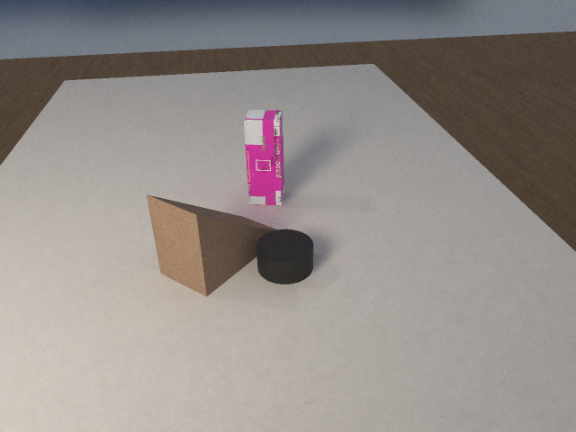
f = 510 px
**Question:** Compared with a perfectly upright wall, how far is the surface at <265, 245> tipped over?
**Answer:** Approximately 90°.

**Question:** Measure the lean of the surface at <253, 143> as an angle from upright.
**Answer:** Approximately 0°.

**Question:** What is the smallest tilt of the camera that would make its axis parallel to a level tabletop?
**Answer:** Approximately 32°.

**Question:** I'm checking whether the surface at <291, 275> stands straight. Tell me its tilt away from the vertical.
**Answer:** Approximately 0°.

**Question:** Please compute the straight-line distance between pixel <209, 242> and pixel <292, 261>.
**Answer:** Approximately 7cm.

